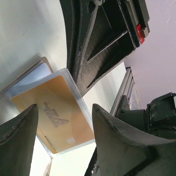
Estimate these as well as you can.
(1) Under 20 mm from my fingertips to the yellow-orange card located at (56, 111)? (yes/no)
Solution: Yes.
